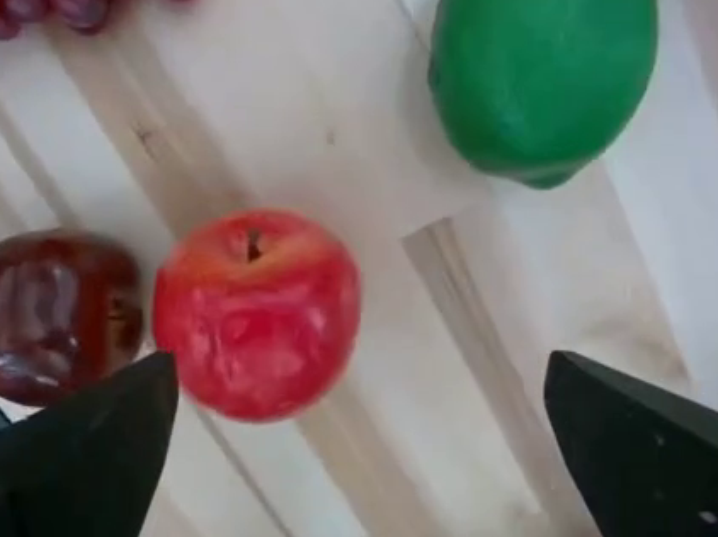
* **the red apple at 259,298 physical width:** 7.5 centimeters
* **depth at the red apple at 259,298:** 18.4 centimeters
